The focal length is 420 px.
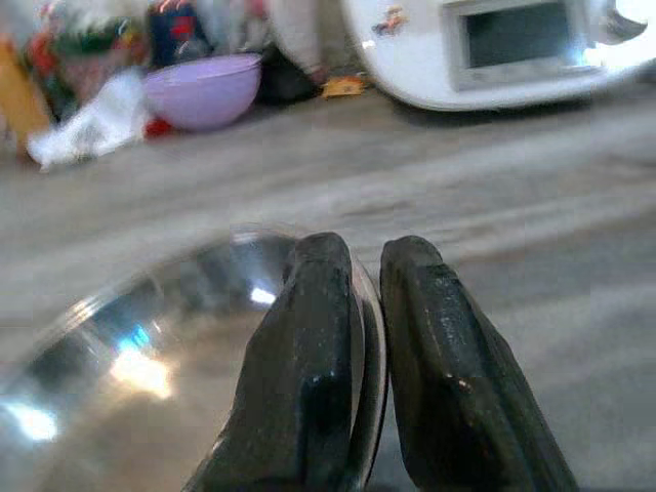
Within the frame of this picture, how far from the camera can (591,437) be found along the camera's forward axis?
0.125m

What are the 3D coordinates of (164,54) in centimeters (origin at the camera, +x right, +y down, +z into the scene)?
(-22.0, -25.0, 55.5)

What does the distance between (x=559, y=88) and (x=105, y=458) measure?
0.403 metres

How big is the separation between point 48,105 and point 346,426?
597 millimetres

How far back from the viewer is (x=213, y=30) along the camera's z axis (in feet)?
1.882

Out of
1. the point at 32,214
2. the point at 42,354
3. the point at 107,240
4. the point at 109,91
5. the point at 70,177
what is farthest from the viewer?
the point at 109,91

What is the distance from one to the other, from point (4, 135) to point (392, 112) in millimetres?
443

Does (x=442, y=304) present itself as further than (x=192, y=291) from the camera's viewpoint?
No

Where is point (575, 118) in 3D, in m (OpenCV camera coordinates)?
(0.212, -0.105, 0.354)

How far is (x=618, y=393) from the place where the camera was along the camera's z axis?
0.445ft

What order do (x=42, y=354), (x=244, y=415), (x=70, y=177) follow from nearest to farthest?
(x=244, y=415), (x=42, y=354), (x=70, y=177)

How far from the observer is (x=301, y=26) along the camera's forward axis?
0.554m

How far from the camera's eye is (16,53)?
47.2cm

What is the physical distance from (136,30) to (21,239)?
349 millimetres

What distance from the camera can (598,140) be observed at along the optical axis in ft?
1.019

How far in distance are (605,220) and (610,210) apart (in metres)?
0.013

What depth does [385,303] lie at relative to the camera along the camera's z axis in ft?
0.292

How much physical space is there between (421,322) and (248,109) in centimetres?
54.0

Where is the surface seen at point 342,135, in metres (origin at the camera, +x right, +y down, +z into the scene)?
(0.014, -0.105, 0.415)

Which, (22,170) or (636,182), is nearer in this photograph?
(636,182)

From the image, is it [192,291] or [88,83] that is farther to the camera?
[88,83]

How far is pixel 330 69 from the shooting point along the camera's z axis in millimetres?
595

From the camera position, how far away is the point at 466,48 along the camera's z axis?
1.217 feet
